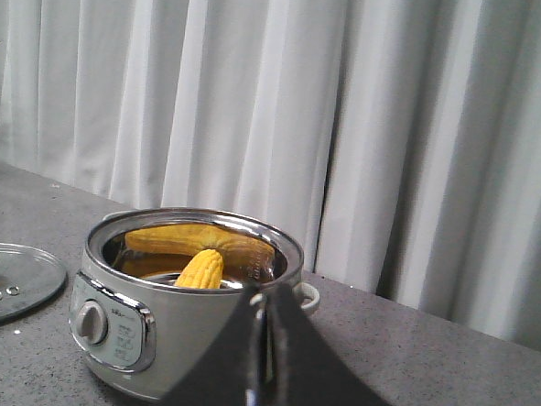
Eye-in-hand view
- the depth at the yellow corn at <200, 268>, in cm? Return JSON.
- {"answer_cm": 50.4}
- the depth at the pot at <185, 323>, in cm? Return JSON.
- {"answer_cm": 38.8}
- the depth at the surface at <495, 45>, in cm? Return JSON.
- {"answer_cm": 62.6}
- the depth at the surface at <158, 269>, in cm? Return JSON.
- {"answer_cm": 55.6}
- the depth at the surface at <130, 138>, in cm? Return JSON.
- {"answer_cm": 99.1}
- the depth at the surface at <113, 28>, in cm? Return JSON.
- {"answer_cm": 98.1}
